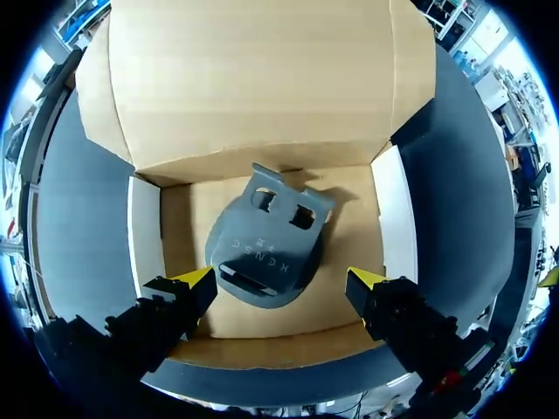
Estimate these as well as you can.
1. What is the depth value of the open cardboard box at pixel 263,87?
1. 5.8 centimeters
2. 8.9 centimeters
2
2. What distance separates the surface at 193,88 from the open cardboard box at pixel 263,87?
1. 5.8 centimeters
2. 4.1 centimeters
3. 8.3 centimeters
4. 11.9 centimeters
2
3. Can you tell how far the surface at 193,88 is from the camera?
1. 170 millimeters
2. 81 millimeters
2
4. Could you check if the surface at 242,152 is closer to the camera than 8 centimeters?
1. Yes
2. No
2
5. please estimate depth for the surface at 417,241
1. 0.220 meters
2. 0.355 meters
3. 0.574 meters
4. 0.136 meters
4
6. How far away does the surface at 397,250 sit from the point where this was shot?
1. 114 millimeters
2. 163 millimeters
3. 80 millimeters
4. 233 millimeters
1
